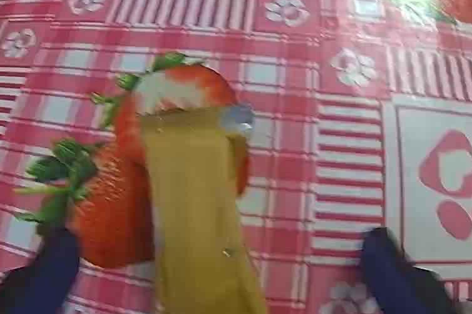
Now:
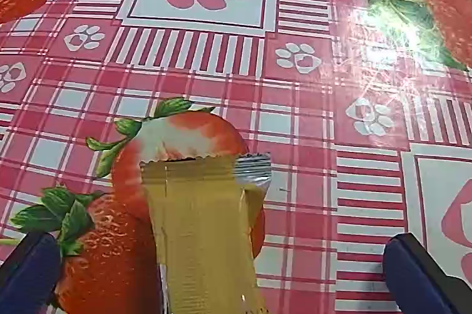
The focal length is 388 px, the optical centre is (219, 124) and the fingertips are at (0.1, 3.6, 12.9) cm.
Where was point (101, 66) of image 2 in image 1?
[103, 26]
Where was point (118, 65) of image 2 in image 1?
[119, 24]
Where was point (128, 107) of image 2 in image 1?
[128, 63]
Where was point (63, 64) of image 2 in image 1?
[68, 27]
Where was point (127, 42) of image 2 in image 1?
[126, 2]
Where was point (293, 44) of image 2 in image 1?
out of view
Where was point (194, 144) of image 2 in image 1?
[187, 95]
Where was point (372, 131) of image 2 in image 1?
[354, 81]
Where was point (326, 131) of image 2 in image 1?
[310, 81]
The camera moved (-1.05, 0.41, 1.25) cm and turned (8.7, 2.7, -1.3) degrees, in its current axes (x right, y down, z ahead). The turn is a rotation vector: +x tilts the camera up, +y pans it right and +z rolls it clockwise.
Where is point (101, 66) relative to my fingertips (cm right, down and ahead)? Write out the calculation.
In image 1: (103, 26)
Lens distortion: too large to triangulate
Estimated depth ≈ 15.8 cm
Right of the camera ≈ -5.0 cm
Down from the camera ≈ -2.5 cm
From the fingertips = (right, down, depth) - fingertips = (-5.0, -2.5, 15.8) - (0.1, 3.6, 12.9) = (-5.1, -6.1, 2.9) cm
Would closing now pinch that exact spot? no
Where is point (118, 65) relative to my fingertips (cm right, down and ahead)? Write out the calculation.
In image 1: (119, 24)
Lens distortion: too large to triangulate
Estimated depth ≈ 15.9 cm
Right of the camera ≈ -4.3 cm
Down from the camera ≈ -2.5 cm
From the fingertips = (right, down, depth) - fingertips = (-4.3, -2.5, 15.9) - (0.1, 3.6, 12.9) = (-4.4, -6.1, 3.0) cm
Would closing now pinch that exact spot? no
